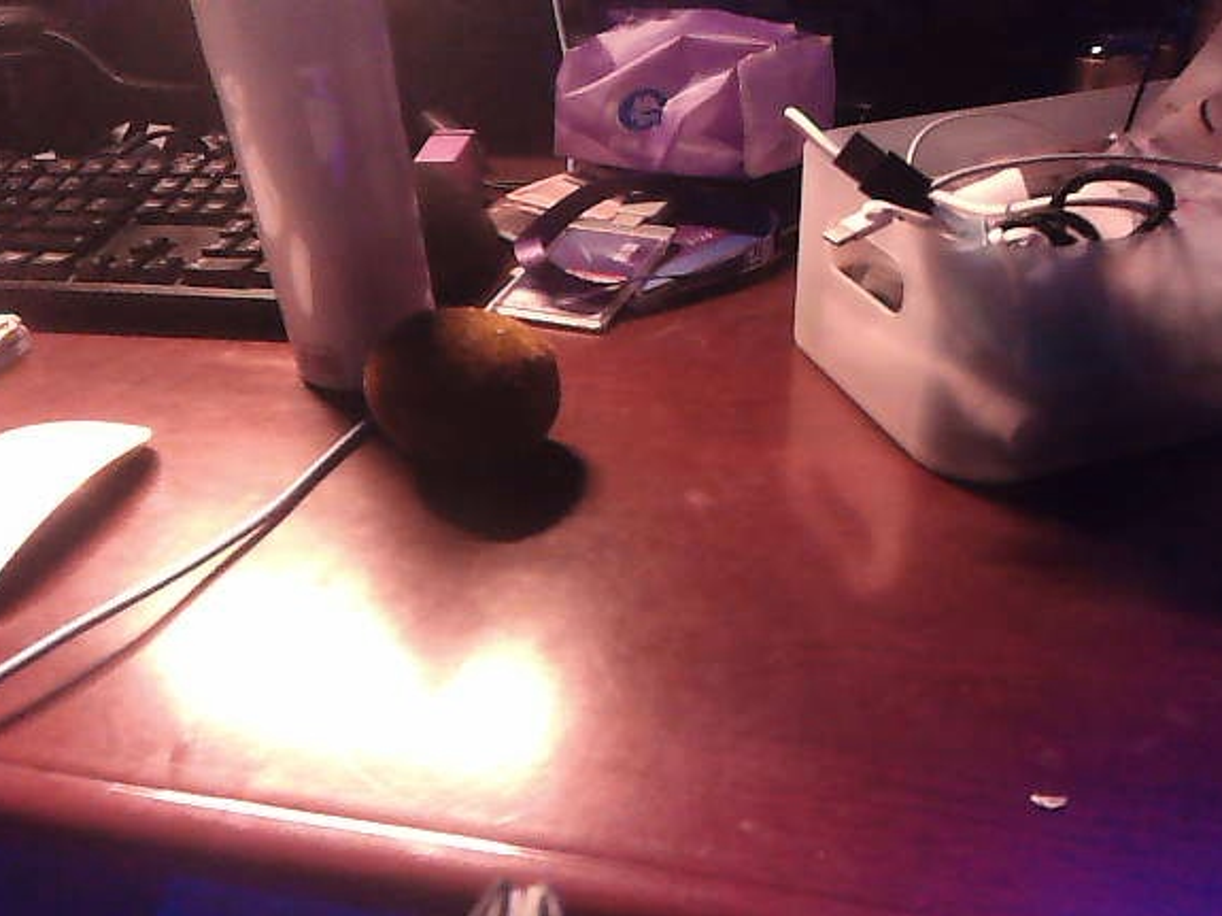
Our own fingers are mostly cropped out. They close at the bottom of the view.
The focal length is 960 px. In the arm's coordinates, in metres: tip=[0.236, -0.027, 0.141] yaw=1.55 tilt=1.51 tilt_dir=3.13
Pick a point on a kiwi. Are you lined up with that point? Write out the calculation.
Kiwi: pixel (464, 385)
Spot straight below the gripper: below the picture
Error right in the picture ≈ -0.051 m
Error up in the picture ≈ 0.243 m
Picture right, in the arm's axes = (cos(yaw), sin(yaw)) = (cos(1.55), sin(1.55)) = (0.021, 1.000)
Picture up, in the arm's axes = (-sin(yaw), cos(yaw)) = (-1.000, 0.021)
Move = error right * picture right + error up * picture up = -0.051 * (0.021, 1.000) + 0.243 * (-1.000, 0.021) = (-0.244, -0.046) m
Goal = tip + move = (0.236, -0.027) + (-0.244, -0.046) = (-0.008, -0.073) m
Length of the move = sqrt((-0.244)^2 + (-0.046)^2) = 0.248 m
Lined up (within 0.02 m)? 0.248 >= 0.02, so no
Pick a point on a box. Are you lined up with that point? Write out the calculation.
Box: pixel (1025, 362)
Spot straight below the gripper: below the picture
Error right in the picture ≈ 0.131 m
Error up in the picture ≈ 0.225 m
Picture right, in the arm's axes = (cos(yaw), sin(yaw)) = (cos(1.55), sin(1.55)) = (0.021, 1.000)
Picture up, in the arm's axes = (-sin(yaw), cos(yaw)) = (-1.000, 0.021)
Move = error right * picture right + error up * picture up = 0.131 * (0.021, 1.000) + 0.225 * (-1.000, 0.021) = (-0.222, 0.136) m
Goal = tip + move = (0.236, -0.027) + (-0.222, 0.136) = (0.014, 0.109) m
Length of the move = sqrt((-0.222)^2 + 0.136^2) = 0.260 m
Lined up (within 0.02 m)? 0.260 >= 0.02, so no
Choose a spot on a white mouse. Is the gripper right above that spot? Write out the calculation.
White mouse: pixel (5, 500)
Spot straight below the gripper: below the picture
Error right in the picture ≈ -0.211 m
Error up in the picture ≈ 0.222 m
Picture right, in the arm's axes = (cos(yaw), sin(yaw)) = (cos(1.55), sin(1.55)) = (0.021, 1.000)
Picture up, in the arm's axes = (-sin(yaw), cos(yaw)) = (-1.000, 0.021)
Move = error right * picture right + error up * picture up = -0.211 * (0.021, 1.000) + 0.222 * (-1.000, 0.021) = (-0.226, -0.206) m
Goal = tip + move = (0.236, -0.027) + (-0.226, -0.206) = (0.010, -0.233) m
Length of the move = sqrt((-0.226)^2 + (-0.206)^2) = 0.306 m
Lined up (within 0.02 m)? 0.306 >= 0.02, so no
